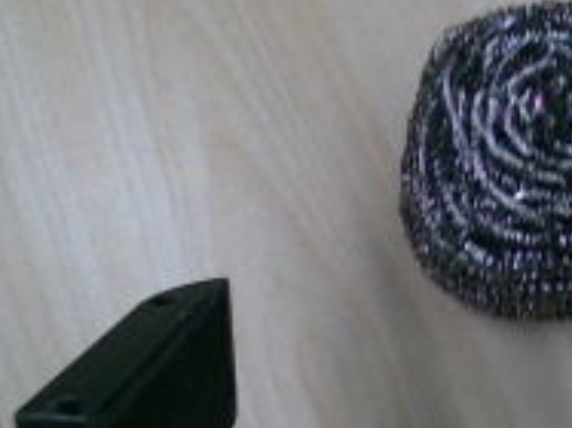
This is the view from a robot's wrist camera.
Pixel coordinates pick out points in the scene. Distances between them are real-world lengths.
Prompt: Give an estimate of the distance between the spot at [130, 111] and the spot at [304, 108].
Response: The distance separating the spot at [130, 111] and the spot at [304, 108] is roughly 4.2 cm.

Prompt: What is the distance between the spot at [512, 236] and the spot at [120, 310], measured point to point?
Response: The spot at [512, 236] and the spot at [120, 310] are 9.2 cm apart.

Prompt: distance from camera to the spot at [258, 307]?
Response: In this image, the depth of the spot at [258, 307] is roughly 15.3 cm.

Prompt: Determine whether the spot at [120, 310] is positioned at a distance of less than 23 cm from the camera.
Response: Yep.

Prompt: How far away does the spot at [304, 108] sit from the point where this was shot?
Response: Looking through the camera, the spot at [304, 108] is about 16.2 cm away.

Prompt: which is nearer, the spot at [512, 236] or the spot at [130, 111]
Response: Between the spot at [130, 111] and the spot at [512, 236], the nearer to the camera turns out to be the spot at [512, 236].

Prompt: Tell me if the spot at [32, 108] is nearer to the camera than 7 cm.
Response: Nope.

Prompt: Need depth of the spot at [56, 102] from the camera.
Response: Along the camera's viewing axis, the spot at [56, 102] is 17.5 cm out.

